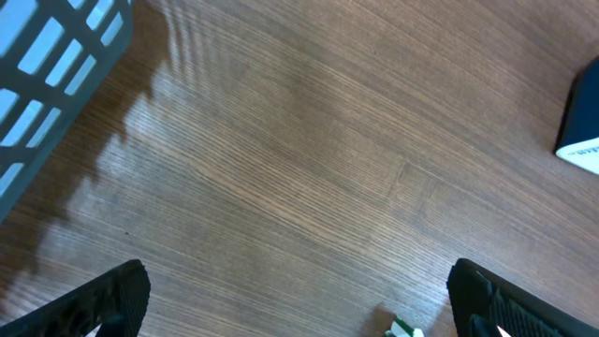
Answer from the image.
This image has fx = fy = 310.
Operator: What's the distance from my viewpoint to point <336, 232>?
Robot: 26.2 cm.
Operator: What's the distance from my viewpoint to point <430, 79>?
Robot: 29.0 cm.
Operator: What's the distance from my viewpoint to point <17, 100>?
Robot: 14.3 cm.
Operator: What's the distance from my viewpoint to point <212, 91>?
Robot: 24.5 cm.
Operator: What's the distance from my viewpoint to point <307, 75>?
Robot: 26.3 cm.
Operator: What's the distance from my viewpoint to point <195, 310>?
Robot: 23.4 cm.
